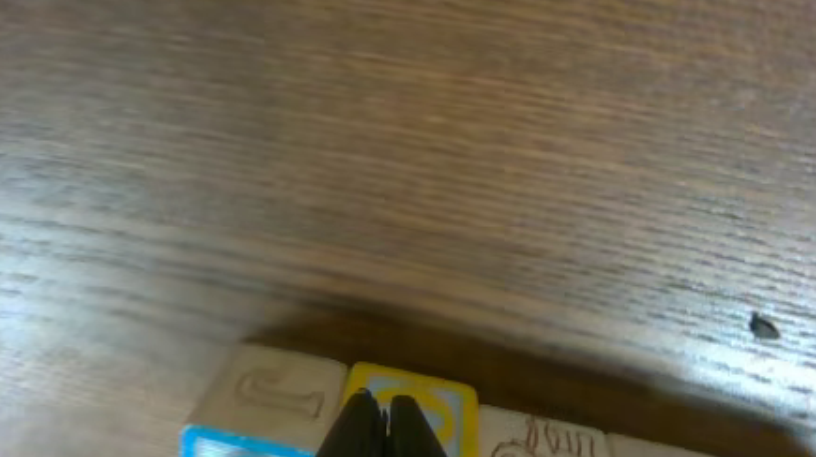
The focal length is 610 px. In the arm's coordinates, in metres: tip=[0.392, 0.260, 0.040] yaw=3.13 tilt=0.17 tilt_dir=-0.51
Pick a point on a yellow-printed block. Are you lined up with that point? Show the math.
Yellow-printed block: pixel (445, 398)
Going straight down, the gripper lands at: (409, 286)
Error right in the picture ≈ 0.010 m
Error up in the picture ≈ -0.023 m
Picture right, in the arm's axes = (cos(yaw), sin(yaw)) = (cos(3.13), sin(3.13)) = (-1.000, 0.012)
Picture up, in the arm's axes = (-sin(yaw), cos(yaw)) = (-0.012, -1.000)
Move = error right × picture right + error up × picture up = 0.010 × (-1.000, 0.012) + (-0.023) × (-0.012, -1.000) = (-0.010, 0.023) m
Goal = tip + move = (0.392, 0.260) + (-0.010, 0.023) = (0.382, 0.283) m
Length of the move = √((-0.010)² + 0.023²) = 0.025 m
Lined up (within 0.02 m)? 0.025 ≥ 0.02, so no
